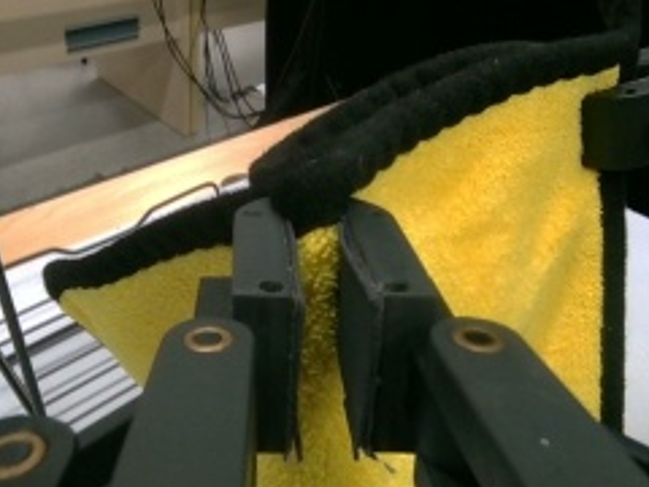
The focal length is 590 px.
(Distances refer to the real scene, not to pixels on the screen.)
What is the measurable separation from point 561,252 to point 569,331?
0.082ft

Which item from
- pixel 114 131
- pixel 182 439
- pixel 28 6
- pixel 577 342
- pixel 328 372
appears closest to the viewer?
pixel 182 439

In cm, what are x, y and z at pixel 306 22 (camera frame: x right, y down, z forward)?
(-4.7, -56.6, 148.5)

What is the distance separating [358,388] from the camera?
0.086 m

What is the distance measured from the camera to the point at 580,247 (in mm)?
181

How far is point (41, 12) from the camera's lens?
1312 millimetres

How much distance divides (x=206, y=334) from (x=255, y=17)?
1853 mm

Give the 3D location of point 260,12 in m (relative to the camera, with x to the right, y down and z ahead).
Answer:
(-0.198, -0.717, 1.775)

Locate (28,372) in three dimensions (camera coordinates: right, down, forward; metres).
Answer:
(-0.119, 0.052, 0.225)

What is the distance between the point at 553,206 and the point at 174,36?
5.333ft

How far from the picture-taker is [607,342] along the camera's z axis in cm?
19.4

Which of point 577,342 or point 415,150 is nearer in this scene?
point 415,150

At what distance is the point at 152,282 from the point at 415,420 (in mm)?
73

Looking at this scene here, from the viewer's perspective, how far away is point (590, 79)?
169 millimetres

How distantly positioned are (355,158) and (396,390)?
0.147 ft

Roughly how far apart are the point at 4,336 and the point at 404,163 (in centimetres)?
32.7

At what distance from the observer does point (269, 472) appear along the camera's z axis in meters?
0.101

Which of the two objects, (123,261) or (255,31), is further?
(255,31)

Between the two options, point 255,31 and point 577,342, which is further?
point 255,31

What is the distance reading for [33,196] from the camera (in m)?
1.484

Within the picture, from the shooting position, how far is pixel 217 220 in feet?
0.398

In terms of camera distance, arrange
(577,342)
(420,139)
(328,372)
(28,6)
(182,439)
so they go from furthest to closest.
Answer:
(28,6) → (577,342) → (420,139) → (328,372) → (182,439)

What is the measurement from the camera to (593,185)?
0.180 metres
